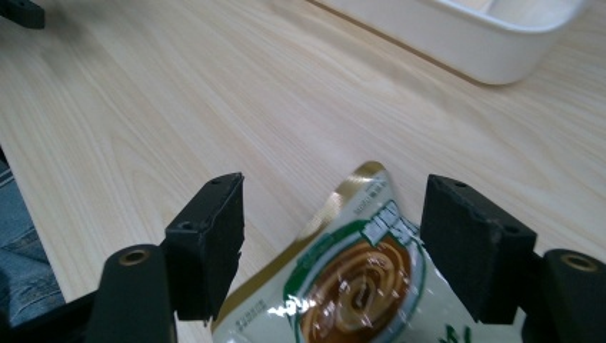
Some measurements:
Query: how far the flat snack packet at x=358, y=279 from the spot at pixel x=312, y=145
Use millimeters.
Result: It's about 92 mm.
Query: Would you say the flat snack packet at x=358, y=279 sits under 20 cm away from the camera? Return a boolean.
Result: true
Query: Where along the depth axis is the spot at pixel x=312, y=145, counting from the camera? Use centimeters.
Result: About 20.2 cm from the camera.
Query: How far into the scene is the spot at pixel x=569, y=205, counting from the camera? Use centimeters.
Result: Roughly 16.3 cm.
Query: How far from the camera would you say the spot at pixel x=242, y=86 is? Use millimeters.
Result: About 235 mm from the camera.
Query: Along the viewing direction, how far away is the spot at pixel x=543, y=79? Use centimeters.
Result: Somewhere near 20.3 cm.
